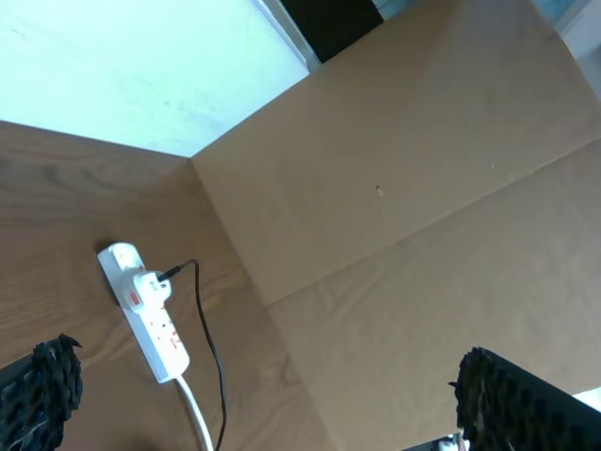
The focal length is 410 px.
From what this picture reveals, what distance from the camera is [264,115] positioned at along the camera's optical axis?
91.7cm

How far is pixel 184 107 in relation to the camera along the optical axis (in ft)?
2.439

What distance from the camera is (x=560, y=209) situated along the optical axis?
78.5 cm

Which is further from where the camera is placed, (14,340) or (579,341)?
(579,341)

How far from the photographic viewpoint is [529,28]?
30.03 inches

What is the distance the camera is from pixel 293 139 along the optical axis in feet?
2.962

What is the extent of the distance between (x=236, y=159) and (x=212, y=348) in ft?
1.468

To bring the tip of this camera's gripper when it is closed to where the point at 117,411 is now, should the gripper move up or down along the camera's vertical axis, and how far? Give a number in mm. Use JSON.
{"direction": "down", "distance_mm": 185}

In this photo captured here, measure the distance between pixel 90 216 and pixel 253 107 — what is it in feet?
1.512

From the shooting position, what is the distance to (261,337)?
86.7 cm

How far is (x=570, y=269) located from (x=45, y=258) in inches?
34.26

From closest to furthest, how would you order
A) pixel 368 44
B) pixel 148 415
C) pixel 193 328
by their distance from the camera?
pixel 148 415
pixel 193 328
pixel 368 44

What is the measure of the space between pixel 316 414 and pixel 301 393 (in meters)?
0.068

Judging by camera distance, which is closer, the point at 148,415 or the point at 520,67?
the point at 148,415

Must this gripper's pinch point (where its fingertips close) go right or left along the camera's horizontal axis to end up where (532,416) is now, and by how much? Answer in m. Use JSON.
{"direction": "right", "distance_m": 0.050}

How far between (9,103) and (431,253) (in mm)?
764

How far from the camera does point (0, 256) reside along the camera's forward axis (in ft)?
1.375

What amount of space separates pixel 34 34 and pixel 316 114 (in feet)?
1.850

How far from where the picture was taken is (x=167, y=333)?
565 millimetres

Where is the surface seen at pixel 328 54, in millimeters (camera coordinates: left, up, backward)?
(-57, 361, -865)

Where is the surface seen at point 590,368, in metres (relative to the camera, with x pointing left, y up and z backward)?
(-0.533, -0.265, -0.788)

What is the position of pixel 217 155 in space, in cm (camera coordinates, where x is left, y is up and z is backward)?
(20.0, 16.5, -95.7)

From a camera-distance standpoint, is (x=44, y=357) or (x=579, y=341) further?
(x=579, y=341)

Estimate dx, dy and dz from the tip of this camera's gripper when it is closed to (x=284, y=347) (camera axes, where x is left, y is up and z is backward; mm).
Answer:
(30, -250, -850)

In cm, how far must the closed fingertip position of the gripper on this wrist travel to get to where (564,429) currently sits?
5.7

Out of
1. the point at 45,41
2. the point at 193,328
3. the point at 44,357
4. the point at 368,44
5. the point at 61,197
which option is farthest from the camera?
the point at 368,44

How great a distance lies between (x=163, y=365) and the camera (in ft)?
1.755
